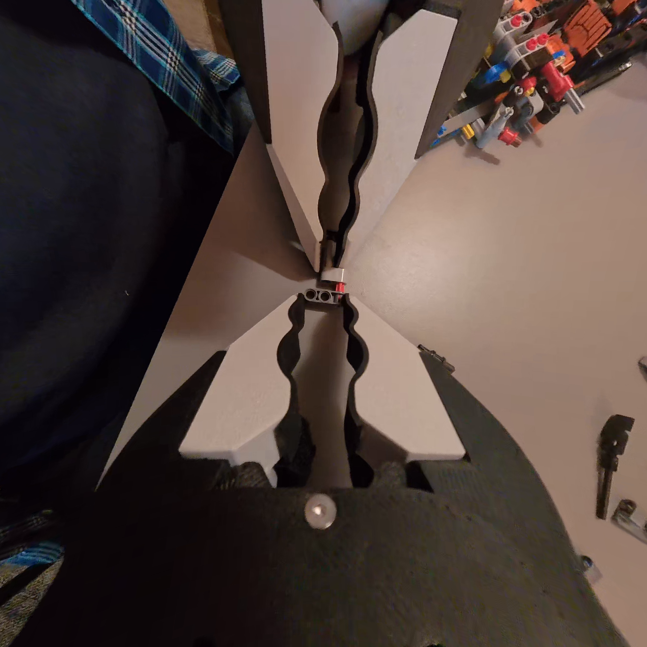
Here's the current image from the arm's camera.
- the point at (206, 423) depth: 0.069 m
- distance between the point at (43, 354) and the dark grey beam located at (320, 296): 0.126 m
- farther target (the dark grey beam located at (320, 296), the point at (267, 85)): the dark grey beam located at (320, 296)
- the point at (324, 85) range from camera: 0.098 m
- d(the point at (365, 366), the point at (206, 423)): 0.049 m
